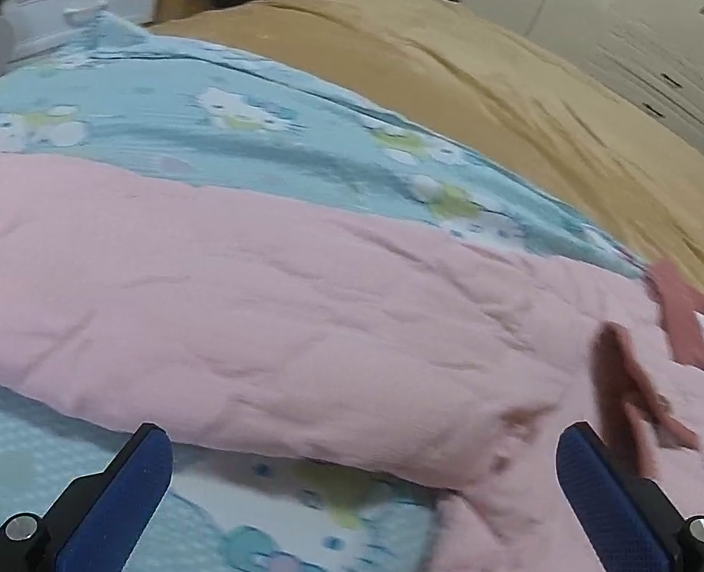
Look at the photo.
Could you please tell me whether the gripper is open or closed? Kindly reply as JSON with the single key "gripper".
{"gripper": "open"}

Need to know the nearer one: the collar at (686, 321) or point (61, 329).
That's point (61, 329).

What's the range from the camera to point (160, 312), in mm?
Its depth is about 199 mm.

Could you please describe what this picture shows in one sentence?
A pink garment with a darker pink collar lies on light-blue bedding printed with cartoon cats, with a tan cover behind it and two gripper fingers in the foreground.

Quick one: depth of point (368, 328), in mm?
Approximately 233 mm.

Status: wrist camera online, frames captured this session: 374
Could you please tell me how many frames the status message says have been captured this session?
The status message says 374 frames have been captured this session.

